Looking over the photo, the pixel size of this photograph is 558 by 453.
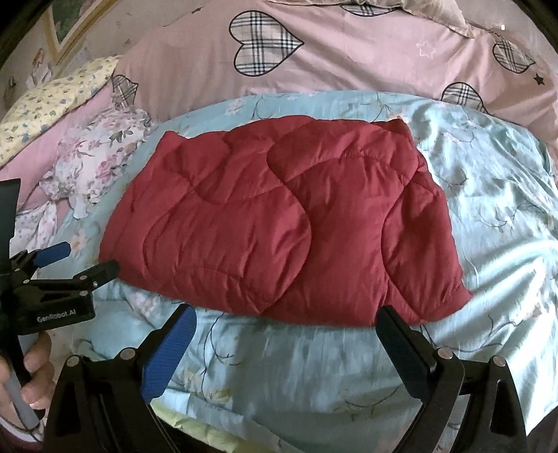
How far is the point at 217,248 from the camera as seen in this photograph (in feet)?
0.691

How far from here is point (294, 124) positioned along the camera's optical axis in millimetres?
325

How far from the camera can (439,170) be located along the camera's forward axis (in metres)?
0.321

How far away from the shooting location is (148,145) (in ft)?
2.078

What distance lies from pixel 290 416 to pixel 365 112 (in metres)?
0.592

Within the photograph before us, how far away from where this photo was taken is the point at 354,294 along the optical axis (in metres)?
0.165

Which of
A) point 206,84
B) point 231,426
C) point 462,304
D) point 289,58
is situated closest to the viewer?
point 462,304

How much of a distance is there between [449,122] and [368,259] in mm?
514

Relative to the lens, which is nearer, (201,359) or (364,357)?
(364,357)

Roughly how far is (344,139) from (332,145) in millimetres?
21

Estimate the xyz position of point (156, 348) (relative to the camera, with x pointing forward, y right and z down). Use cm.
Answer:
(6.8, -4.7, 4.6)

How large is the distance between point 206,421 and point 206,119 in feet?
2.293

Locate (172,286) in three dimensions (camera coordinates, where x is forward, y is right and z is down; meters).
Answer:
(0.233, -0.123, 0.067)

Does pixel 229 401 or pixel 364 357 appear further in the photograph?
pixel 229 401

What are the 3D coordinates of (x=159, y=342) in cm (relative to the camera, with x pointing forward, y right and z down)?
(7.1, -4.8, 4.5)

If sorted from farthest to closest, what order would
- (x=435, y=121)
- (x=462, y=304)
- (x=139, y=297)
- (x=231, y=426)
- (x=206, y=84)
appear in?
(x=206, y=84)
(x=435, y=121)
(x=139, y=297)
(x=231, y=426)
(x=462, y=304)

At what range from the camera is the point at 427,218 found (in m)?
0.184

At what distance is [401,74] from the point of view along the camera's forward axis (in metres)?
0.436

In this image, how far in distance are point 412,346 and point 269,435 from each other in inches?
7.81

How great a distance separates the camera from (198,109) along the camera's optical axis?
2.099 ft

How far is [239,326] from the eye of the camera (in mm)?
255

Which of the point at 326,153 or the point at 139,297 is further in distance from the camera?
the point at 139,297

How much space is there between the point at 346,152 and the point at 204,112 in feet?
1.802
